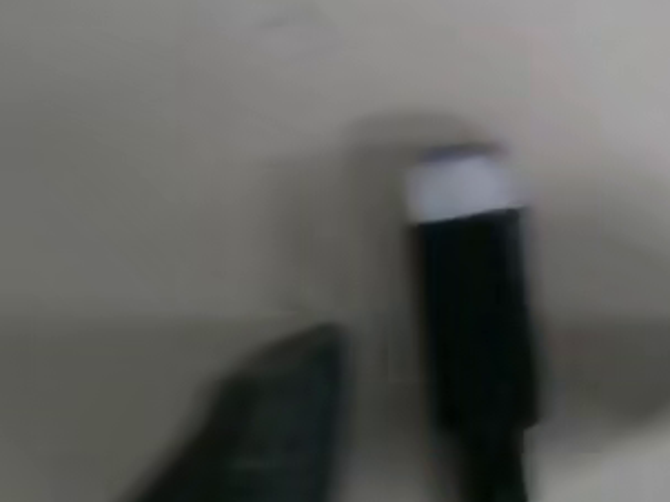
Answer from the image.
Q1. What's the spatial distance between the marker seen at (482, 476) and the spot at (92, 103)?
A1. 6.1 centimeters

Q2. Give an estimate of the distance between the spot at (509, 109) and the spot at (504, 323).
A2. 2.4 centimeters

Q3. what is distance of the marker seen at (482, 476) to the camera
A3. 10.0 centimeters

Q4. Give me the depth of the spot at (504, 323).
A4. 9.9 centimeters

